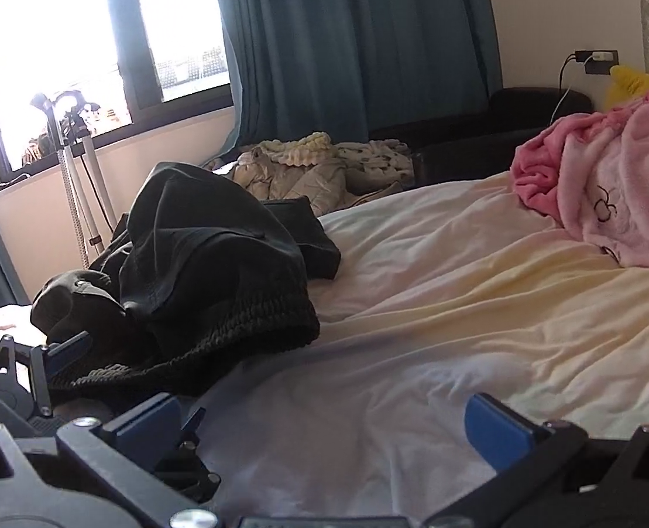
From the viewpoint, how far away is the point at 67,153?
1.33m

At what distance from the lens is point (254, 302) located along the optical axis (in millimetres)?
379

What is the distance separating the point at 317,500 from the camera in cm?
25.6

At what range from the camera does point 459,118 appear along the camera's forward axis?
1.77 meters

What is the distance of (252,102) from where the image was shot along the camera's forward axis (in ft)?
5.14

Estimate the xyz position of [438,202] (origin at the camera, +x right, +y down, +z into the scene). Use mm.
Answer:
(181, -99, 676)

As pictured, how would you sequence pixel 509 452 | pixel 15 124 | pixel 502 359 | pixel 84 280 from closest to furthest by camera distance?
pixel 509 452
pixel 502 359
pixel 84 280
pixel 15 124

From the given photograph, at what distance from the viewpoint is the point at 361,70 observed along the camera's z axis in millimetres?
1658

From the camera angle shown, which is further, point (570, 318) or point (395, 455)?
point (570, 318)

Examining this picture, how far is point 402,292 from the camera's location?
504 millimetres

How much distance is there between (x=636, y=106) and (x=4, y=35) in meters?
2.44

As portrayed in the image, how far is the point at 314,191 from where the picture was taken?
125.2cm

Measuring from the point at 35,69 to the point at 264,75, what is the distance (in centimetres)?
114.6

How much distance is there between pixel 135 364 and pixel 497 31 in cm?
197.2

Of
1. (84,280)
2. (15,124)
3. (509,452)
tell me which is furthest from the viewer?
(15,124)

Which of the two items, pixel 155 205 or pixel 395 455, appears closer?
pixel 395 455

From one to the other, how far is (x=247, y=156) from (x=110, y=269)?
32.51 inches

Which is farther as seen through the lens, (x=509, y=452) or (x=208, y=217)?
(x=208, y=217)

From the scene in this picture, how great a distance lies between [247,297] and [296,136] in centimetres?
140.4

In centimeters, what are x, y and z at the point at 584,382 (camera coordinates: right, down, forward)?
(20.9, 9.2, 29.6)

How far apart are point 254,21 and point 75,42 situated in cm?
87.7

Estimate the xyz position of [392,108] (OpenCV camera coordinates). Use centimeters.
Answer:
(28.7, -65.6, 175.1)

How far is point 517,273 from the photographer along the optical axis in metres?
0.46
